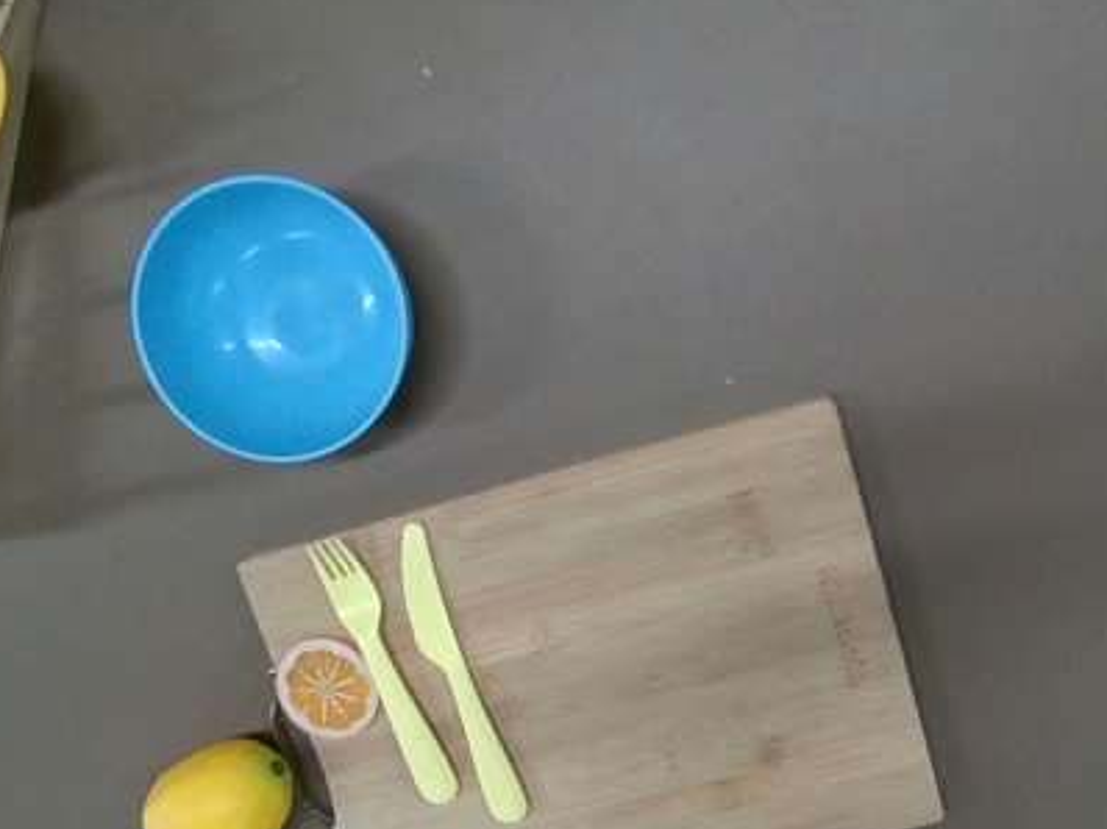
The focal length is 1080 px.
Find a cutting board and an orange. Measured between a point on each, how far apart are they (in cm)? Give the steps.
Cutting board: pixel (671, 613), depth ~ 56.3 cm
Orange: pixel (326, 694), depth ~ 58.2 cm
Difference in the image plane ~ 19.3 cm
Depth difference = 58.2 - 56.3 = 1.9 cm
Total distance = sqrt(difference in the image plane**2 + depth difference**2) = sqrt(19.3**2 + 1.9**2) = 19.4 cm
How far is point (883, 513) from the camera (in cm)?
55.8
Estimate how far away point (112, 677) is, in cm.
61.0
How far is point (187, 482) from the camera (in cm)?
58.3
